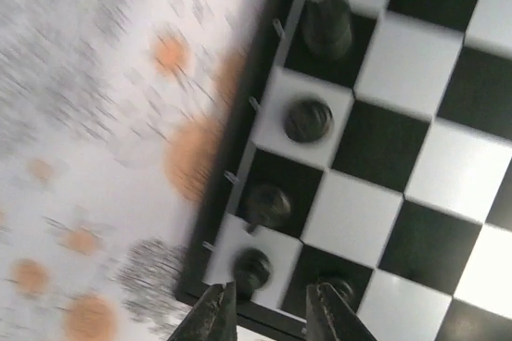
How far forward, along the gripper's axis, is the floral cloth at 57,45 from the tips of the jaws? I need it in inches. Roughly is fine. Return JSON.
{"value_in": 5}
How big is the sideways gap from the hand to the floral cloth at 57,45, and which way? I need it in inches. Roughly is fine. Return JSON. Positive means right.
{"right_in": -4}
